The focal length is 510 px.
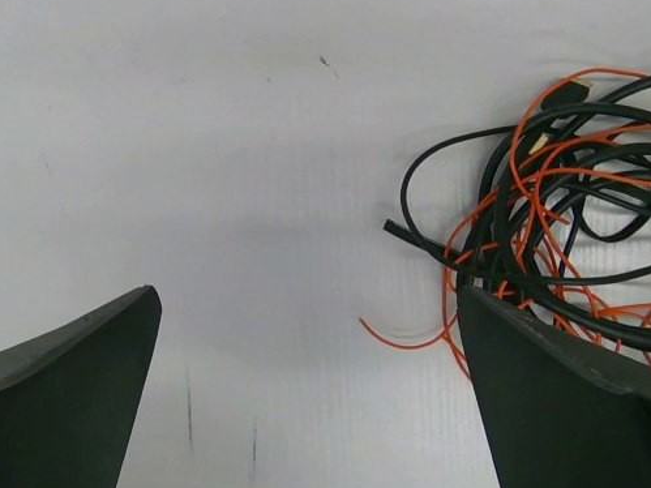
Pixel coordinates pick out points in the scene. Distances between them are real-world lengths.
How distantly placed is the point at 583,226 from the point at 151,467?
11.35 inches

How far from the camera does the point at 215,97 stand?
0.296 m

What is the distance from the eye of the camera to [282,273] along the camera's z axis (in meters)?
0.295

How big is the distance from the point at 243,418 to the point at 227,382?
2.3 cm

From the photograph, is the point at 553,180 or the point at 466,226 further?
the point at 466,226

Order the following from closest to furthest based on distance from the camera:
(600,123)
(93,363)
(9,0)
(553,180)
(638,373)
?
(638,373)
(93,363)
(553,180)
(600,123)
(9,0)

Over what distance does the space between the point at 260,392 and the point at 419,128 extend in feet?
0.578

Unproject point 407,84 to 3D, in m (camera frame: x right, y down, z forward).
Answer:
(0.045, -0.087, 0.278)

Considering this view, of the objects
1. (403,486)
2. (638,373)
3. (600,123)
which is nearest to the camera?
(638,373)

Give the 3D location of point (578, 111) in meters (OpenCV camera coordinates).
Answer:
(0.121, -0.064, 0.246)

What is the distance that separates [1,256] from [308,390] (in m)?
0.217

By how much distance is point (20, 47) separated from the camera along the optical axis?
315 millimetres

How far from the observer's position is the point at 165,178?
0.997 ft

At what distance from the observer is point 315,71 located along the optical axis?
286 mm

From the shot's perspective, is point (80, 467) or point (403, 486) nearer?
point (80, 467)

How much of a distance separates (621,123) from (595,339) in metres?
0.109

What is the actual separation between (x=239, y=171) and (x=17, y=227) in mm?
154

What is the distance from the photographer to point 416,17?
275 mm

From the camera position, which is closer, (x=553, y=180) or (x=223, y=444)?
(x=553, y=180)

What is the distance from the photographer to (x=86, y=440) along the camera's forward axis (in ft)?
0.337

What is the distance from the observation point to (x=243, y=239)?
0.978 ft

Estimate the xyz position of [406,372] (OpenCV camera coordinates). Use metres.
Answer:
(0.045, 0.072, 0.287)

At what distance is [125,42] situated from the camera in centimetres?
30.3
